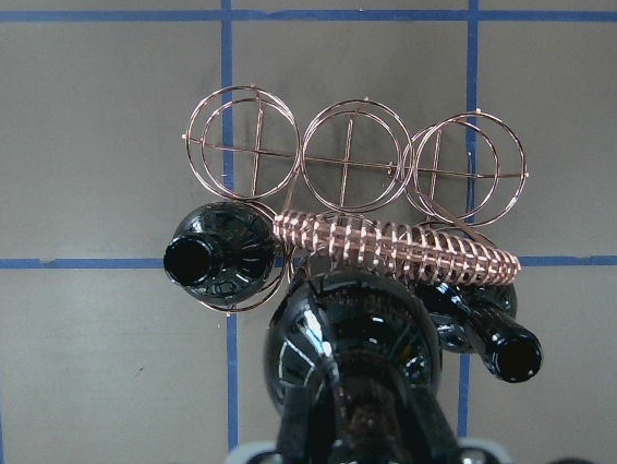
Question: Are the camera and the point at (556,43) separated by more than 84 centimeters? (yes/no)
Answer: no

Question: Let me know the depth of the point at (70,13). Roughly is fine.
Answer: around 48 centimeters

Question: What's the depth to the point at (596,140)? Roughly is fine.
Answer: around 49 centimeters

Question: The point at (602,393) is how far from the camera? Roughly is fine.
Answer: around 52 centimeters

